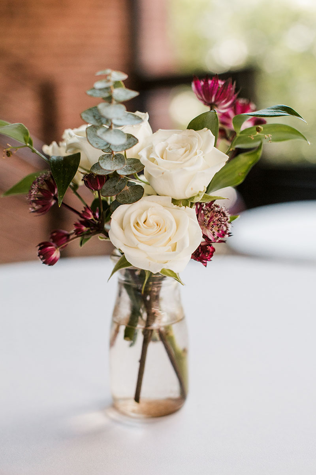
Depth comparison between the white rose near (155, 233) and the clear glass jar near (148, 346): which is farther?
the clear glass jar
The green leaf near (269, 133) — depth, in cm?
about 54.9 centimeters
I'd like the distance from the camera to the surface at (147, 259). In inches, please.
about 19.0 inches
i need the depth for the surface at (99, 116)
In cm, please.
about 47.8 centimeters
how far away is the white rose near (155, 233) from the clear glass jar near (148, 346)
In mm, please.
about 116 millimeters
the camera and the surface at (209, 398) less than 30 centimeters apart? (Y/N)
N
